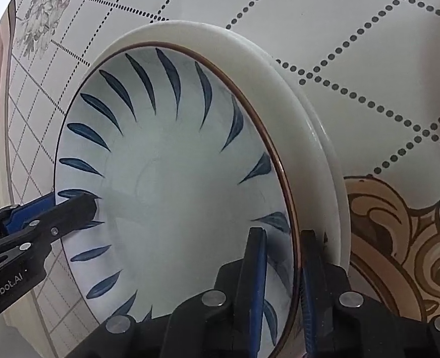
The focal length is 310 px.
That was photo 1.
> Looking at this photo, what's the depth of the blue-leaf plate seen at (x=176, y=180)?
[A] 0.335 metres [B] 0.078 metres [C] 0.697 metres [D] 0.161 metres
[D]
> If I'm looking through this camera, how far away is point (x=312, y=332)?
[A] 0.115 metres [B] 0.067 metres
[B]
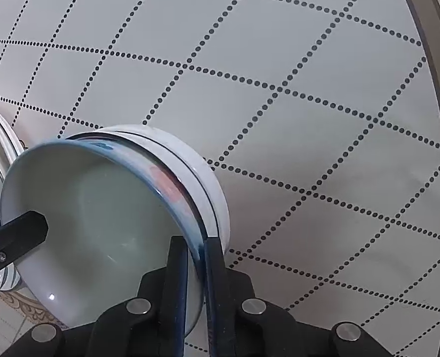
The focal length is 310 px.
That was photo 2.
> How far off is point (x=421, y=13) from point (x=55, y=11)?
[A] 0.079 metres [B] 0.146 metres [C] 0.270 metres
[C]
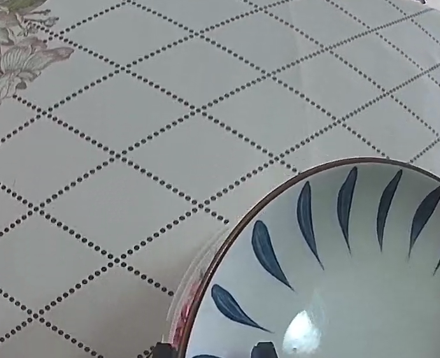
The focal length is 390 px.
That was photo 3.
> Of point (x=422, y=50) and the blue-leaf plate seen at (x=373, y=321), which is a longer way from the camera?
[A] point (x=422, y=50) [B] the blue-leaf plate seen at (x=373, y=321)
[A]
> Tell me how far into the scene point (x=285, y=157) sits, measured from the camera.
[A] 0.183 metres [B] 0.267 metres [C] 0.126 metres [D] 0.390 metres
[B]
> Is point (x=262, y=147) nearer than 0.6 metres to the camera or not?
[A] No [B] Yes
[B]
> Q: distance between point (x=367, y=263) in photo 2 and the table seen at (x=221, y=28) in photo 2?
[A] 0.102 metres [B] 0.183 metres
[B]
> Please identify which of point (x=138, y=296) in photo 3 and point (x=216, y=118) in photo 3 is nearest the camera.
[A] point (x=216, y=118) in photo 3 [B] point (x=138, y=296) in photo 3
[B]
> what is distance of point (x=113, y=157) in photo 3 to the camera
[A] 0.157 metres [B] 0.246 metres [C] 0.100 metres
[B]
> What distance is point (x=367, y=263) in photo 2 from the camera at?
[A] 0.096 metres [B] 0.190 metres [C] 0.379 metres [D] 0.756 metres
[B]
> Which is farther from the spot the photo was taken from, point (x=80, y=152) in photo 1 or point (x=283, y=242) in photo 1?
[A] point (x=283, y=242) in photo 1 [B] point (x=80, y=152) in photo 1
[B]
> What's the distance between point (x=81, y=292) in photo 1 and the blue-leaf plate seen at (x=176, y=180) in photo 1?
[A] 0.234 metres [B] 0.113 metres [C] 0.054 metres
[B]
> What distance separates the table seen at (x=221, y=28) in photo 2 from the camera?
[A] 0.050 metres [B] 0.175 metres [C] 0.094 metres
[B]
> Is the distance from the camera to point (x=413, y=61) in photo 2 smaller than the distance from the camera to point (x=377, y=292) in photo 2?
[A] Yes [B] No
[A]
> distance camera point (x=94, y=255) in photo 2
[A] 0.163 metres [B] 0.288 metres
[A]
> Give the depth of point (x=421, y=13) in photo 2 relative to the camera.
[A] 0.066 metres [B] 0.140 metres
[B]
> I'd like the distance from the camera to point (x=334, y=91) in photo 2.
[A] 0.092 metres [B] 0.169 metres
[B]
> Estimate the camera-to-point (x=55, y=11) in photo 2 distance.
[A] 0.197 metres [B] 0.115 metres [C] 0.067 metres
[A]
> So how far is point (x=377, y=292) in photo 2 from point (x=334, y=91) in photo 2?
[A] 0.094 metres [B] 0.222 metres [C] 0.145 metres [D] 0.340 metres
[C]
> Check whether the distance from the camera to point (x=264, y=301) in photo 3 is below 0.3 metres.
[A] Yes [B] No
[A]
